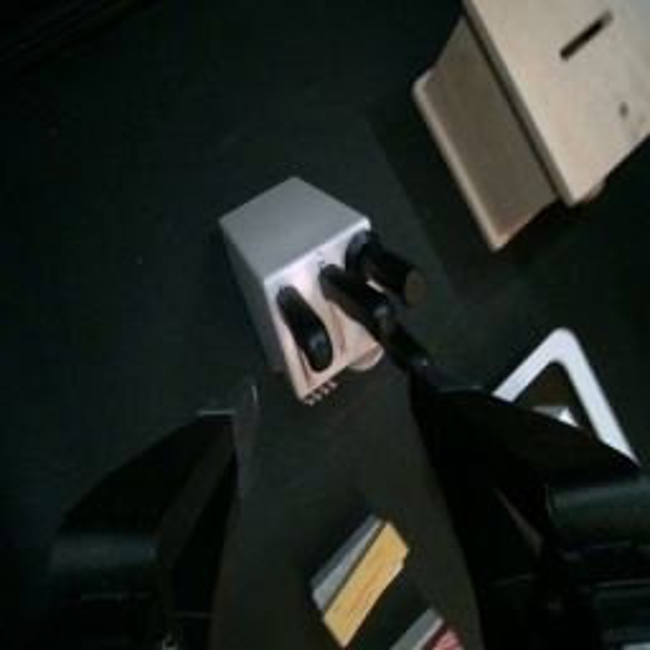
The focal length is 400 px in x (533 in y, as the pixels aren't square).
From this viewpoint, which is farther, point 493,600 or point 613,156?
point 613,156

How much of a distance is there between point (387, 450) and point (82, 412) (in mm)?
247

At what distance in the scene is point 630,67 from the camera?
0.299 m

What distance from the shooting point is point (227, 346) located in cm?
32.8

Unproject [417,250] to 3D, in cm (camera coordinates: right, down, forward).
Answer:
(8.4, -5.5, 36.9)

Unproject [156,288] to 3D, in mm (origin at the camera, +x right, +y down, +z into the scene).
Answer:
(-139, -25, 323)

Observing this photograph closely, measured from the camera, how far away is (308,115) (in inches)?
14.18

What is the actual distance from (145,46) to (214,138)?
8.4 centimetres

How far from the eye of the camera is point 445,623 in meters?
0.324

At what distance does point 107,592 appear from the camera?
68mm

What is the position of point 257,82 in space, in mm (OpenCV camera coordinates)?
(-61, -165, 355)

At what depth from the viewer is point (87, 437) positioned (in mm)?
305

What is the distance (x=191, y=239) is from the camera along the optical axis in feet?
1.088

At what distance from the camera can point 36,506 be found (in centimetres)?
29.5

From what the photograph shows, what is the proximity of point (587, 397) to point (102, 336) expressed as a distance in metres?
0.418

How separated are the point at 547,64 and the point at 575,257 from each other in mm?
168

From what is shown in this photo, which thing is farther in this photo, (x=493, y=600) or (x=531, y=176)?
(x=531, y=176)

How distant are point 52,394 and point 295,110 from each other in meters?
0.267

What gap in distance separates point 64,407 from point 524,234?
1.379ft

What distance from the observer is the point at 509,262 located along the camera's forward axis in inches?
15.09
